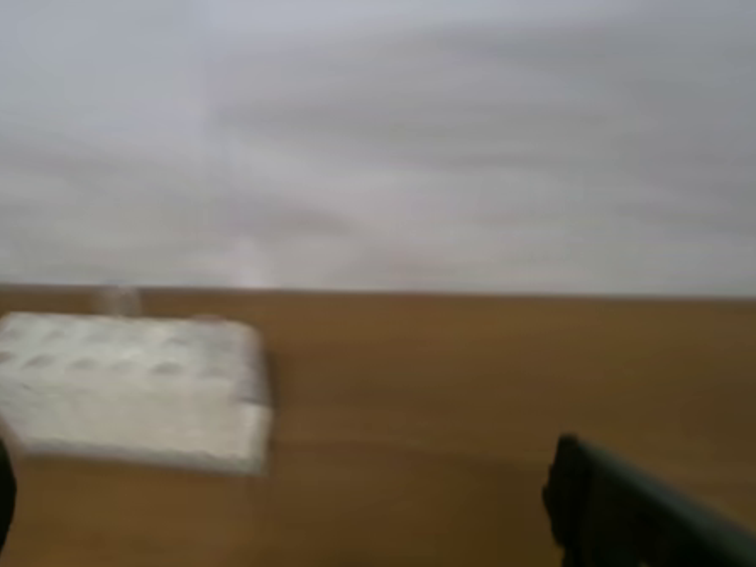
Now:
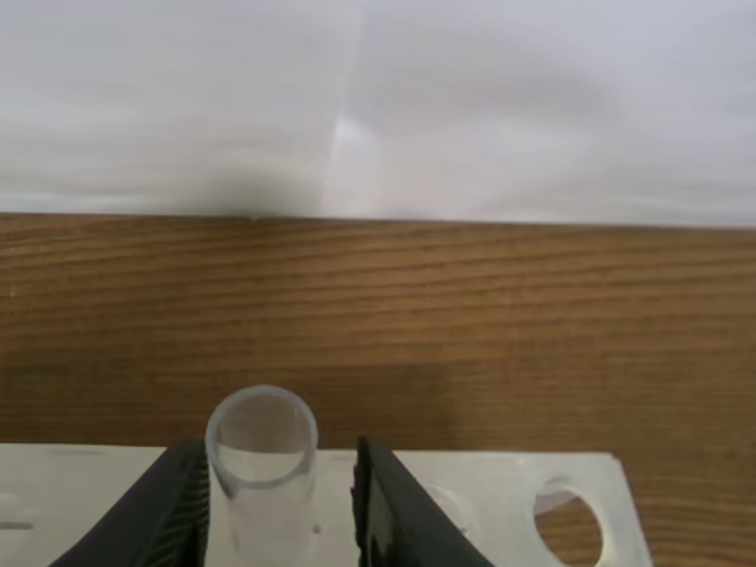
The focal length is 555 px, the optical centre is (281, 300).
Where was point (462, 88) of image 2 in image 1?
[282, 221]
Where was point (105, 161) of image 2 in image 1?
[133, 261]
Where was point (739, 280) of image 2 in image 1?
[472, 321]
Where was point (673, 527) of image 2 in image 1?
[372, 427]
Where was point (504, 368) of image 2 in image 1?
[312, 357]
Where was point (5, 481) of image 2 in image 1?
[54, 331]
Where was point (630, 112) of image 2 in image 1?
[370, 229]
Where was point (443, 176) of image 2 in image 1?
[295, 265]
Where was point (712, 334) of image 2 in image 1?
[440, 346]
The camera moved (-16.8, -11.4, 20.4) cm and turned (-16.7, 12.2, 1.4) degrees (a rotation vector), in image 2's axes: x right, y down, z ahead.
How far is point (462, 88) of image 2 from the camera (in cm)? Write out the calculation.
In image 1: (282, 221)
Lens distortion: small
With the camera's turn undone = (282, 221) rotated by (16.7, -12.2, -1.4) degrees = (151, 40)
Disparity in x = 151 - 462 = -311 px
Pixels from centre = 151 - 281 = -130 px
Depth = (focal length * move right - pixels from centre * move ahead) / disparity = (555 * (-16.8) - (-130) * 20.4) / (-311) = (-9324 - (-2652)) / (-311) = -6672 / (-311) = 21.5 cm
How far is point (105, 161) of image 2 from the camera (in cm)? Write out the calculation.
In image 1: (133, 261)
Lens distortion: small
With the camera's turn undone = (133, 261) rotated by (16.7, -12.2, -1.4) degrees = (-23, 84)
Disparity in x = -23 - 105 = -128 px
Pixels from centre = -23 - 281 = -304 px
Depth = (focal length * move right - pixels from centre * move ahead) / disparity = (555 * (-16.8) - (-304) * 20.4) / (-128) = (-9324 - (-6201.6)) / (-128) = -3122.4 / (-128) = 24.4 cm
